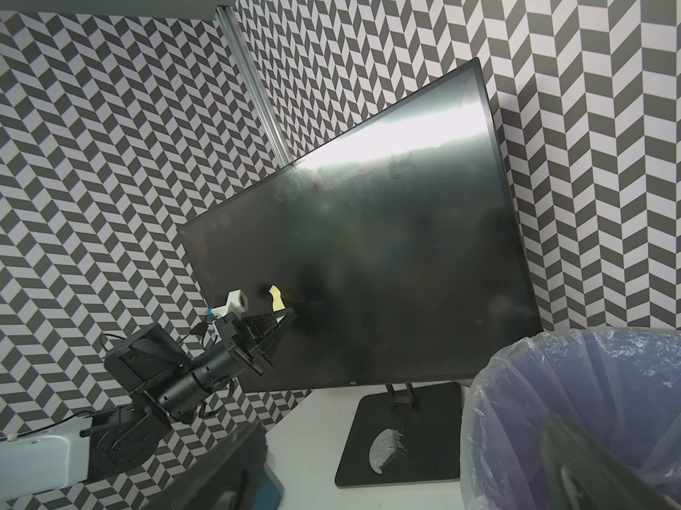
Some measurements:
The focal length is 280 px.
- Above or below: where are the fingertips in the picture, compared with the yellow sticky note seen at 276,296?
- Below
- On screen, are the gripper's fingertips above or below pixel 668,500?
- Above
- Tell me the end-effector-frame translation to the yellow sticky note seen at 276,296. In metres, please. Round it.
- Left 0.18 m, then down 0.18 m, then forward 0.35 m
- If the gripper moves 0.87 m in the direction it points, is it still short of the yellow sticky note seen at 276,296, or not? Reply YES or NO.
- NO
